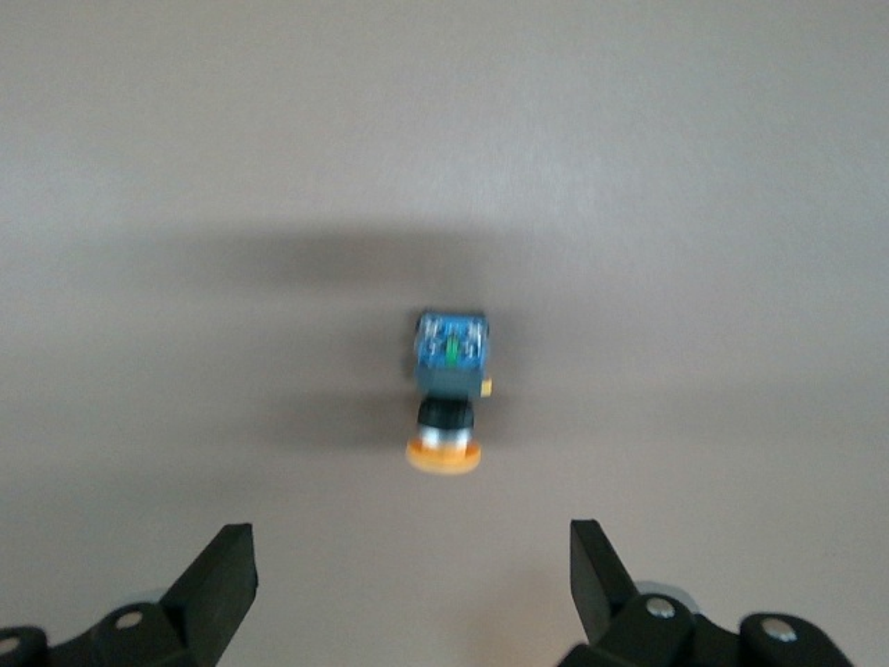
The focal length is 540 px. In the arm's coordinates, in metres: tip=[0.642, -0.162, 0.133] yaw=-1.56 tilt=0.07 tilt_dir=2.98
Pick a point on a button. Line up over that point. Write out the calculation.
Button: at (447, 389)
Going straight down, the gripper lands at: (427, 413)
Gap right in the image ≈ 0.011 m
Gap up in the image ≈ 0.012 m
Image right, in the arm's axes = (cos(yaw), sin(yaw)) = (cos(-1.56), sin(-1.56)) = (0.011, -1.000)
Image up, in the arm's axes = (-sin(yaw), cos(yaw)) = (1.000, 0.011)
Move = gap right × image right + gap up × image up = 0.011 × (0.011, -1.000) + 0.012 × (1.000, 0.011) = (0.012, -0.011) m
Goal = tip + move = (0.642, -0.162) + (0.012, -0.011) = (0.654, -0.173) m
Length of the move = √(0.012² + (-0.011)²) = 0.016 m
Lined up before moving (within 0.02 m)? 0.016 < 0.02, so yes
